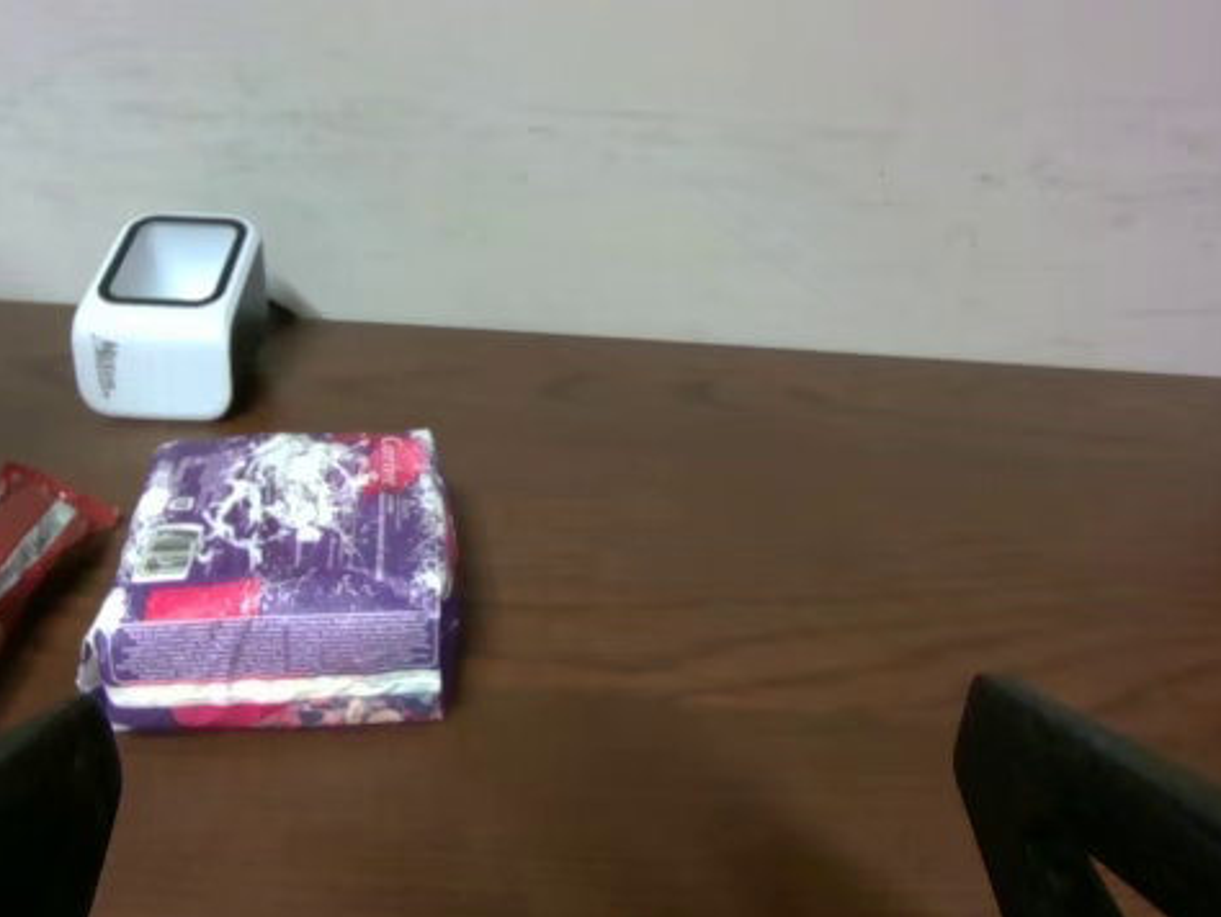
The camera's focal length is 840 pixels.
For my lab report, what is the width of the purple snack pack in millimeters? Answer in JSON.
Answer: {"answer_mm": 111}
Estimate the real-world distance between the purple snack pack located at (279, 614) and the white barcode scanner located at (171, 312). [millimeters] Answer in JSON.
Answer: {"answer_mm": 252}
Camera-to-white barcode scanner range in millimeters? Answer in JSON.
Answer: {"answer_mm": 455}
